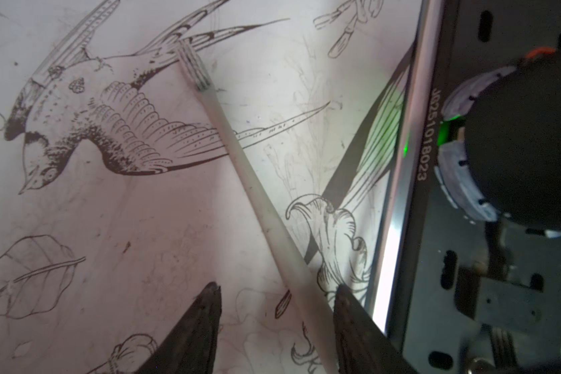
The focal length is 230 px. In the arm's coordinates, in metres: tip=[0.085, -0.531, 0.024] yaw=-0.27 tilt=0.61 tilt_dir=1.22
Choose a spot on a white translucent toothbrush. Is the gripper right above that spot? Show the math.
White translucent toothbrush: pixel (242, 167)
Going straight down, the gripper lands at: (277, 285)
Error right in the image ≈ -0.018 m
Error up in the image ≈ 0.053 m
Image right, in the arm's axes = (cos(yaw), sin(yaw)) = (cos(-0.27), sin(-0.27)) = (0.964, -0.267)
Image up, in the arm's axes = (-sin(yaw), cos(yaw)) = (0.267, 0.964)
Move = error right × image right + error up × image up = -0.018 × (0.964, -0.267) + 0.053 × (0.267, 0.964) = (-0.003, 0.056) m
Goal = tip + move = (0.085, -0.531) + (-0.003, 0.056) = (0.082, -0.475) m
Length of the move = √((-0.003)² + 0.056²) = 0.056 m
Lined up (within 0.02 m)? 0.056 ≥ 0.02, so no
